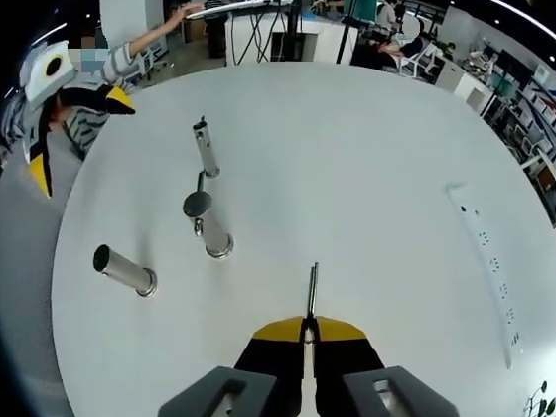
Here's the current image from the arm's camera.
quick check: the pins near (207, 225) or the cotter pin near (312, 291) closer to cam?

The pins.

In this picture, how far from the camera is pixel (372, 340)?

13.4 cm.

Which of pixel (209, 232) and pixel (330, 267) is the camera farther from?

Pixel (330, 267).

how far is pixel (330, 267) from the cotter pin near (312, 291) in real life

2.7 cm.

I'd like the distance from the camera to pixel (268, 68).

40.8 cm.

